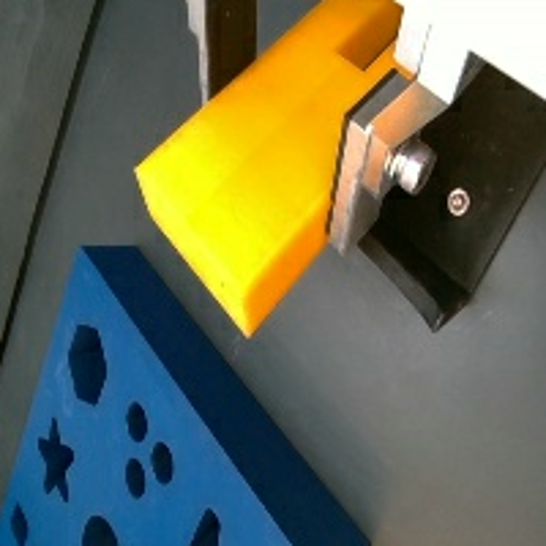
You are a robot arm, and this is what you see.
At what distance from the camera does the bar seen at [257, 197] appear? Looks like 12.9 cm.
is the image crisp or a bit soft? It's a bit soft and low-res, but the main shapes are still clear.
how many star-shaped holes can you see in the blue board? There is one star-shaped hole visible.
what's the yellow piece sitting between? the gripper's metal fingers
